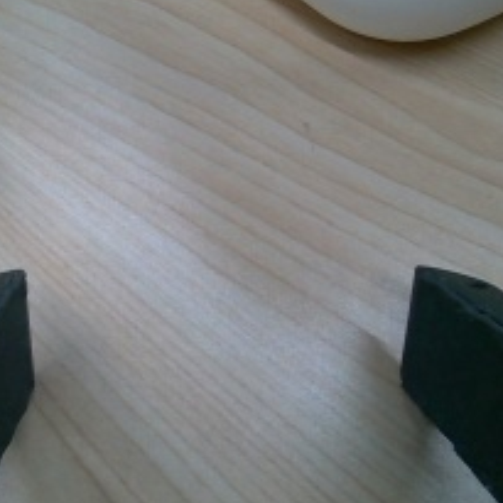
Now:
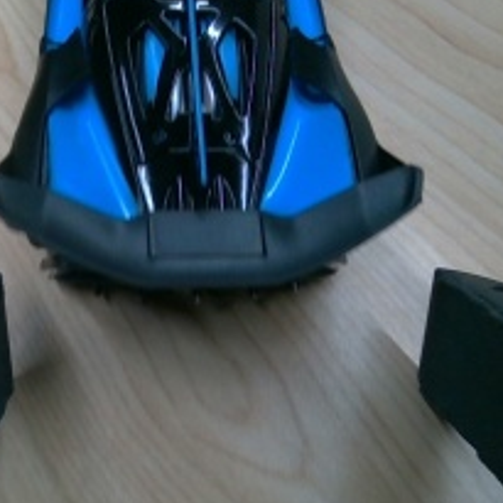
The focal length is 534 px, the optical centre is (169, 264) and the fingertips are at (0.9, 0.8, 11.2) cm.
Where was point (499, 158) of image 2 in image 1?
[84, 54]
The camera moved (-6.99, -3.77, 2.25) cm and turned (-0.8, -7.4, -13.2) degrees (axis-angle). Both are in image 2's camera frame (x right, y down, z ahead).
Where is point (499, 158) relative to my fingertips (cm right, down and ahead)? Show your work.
Match in image 1: (84, 54)
Lens distortion: small
Without the rotation = (84, 54) rotated by (0.8, 7.4, 13.2) degrees = (204, 41)
Disparity in x = 204 - 499 = -295 px
Pixels from centre = 204 - 169 = 35 px
Depth = (focal length × move right - pixels from centre × move ahead) / disparity = (534 × (-6.99) - 35 × 2.25) / (-295) = (-3732.66 - 78.75) / (-295) = -3811.41 / (-295) = 12.9 cm
Right of the camera = (x - centre x) × depth / focal length = (499 - 169) × 12.9 / 534 = 8.0 cm
Down from the camera = (y - centre y) × depth / focal length = (158 - 264) × 12.9 / 534 = -2.6 cm
Offset = (right, down, depth) - fingertips = (8.0, -2.6, 12.9) - (0.9, 0.8, 11.2) = (7.1, -3.4, 1.7) cm
Would the fingertips close on that exact spot? no
